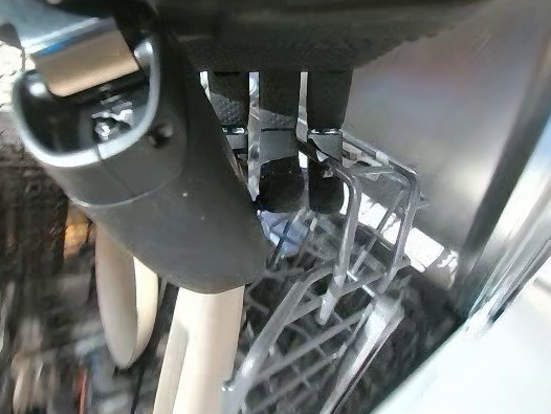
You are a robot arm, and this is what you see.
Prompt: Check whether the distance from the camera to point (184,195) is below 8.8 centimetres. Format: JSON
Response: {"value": true}

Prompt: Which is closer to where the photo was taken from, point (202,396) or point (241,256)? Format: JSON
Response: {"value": "point (241,256)"}

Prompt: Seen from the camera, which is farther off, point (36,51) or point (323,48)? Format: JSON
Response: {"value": "point (323,48)"}

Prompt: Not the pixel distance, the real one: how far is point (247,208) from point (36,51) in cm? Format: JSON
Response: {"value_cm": 5.7}

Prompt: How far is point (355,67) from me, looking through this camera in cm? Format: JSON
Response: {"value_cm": 7.9}

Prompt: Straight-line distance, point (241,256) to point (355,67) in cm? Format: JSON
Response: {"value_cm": 5.8}

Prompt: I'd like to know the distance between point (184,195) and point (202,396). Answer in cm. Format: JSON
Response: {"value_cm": 13.1}

